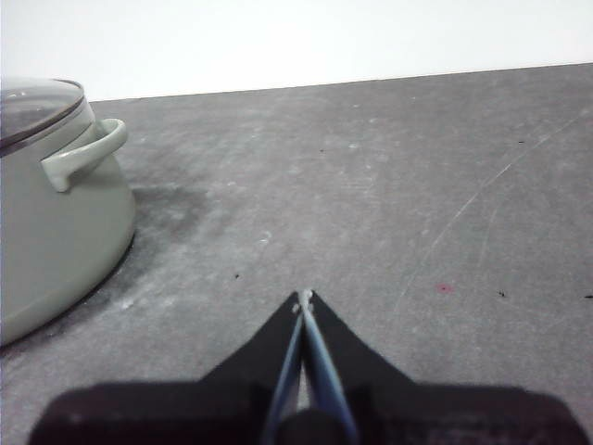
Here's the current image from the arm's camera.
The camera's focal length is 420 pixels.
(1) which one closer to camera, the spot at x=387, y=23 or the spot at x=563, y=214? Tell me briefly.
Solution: Going with the spot at x=563, y=214.
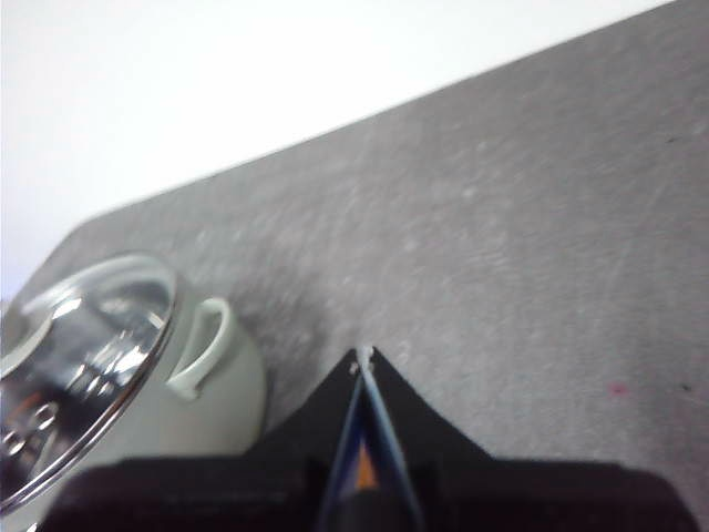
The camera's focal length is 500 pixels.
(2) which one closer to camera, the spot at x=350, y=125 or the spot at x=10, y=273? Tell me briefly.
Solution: Going with the spot at x=350, y=125.
